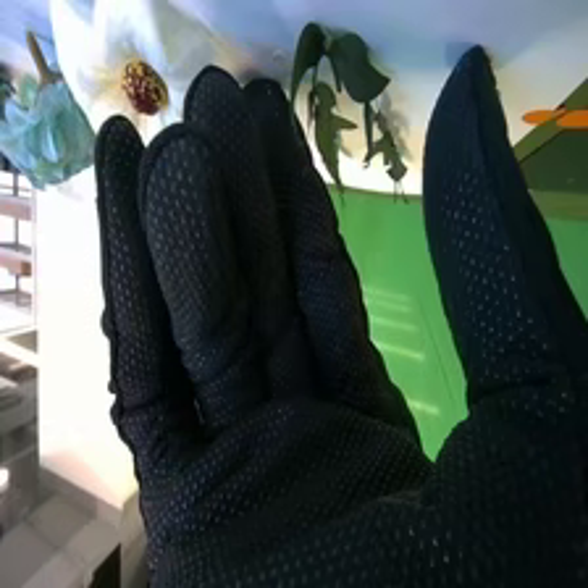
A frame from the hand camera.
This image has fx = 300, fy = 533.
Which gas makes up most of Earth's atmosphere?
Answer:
Nitrogen makes up most of Earth's atmosphere.
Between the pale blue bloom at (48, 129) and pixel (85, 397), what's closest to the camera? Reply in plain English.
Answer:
Comparing the pale blue bloom at (48, 129) and pixel (85, 397), the smaller distance from the camera belongs to the pale blue bloom at (48, 129).
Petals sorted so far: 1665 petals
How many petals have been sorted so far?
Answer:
So far, 1665 petals have been sorted.
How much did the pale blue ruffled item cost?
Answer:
I can't tell its price from the photo.
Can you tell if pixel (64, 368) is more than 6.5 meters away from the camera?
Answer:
No
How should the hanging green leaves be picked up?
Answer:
Gently, by the stem
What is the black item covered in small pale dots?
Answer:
It is a glove-covered hand with its fingers extended.
